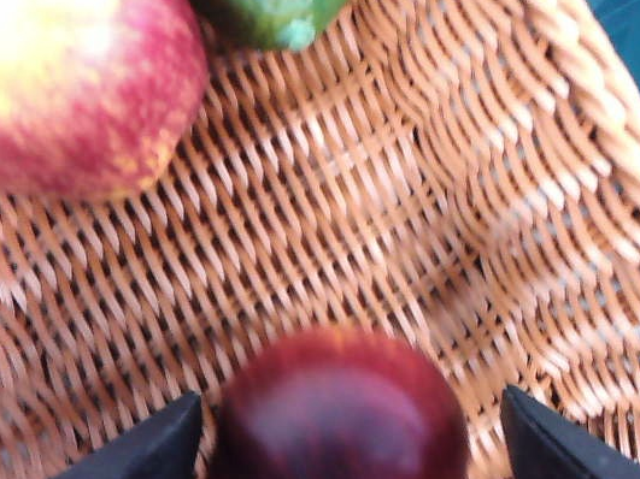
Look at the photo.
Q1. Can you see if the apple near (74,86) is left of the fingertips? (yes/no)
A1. Yes.

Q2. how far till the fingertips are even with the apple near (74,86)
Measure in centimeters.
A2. 0.9cm.

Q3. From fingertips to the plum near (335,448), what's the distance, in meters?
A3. 0.018m.

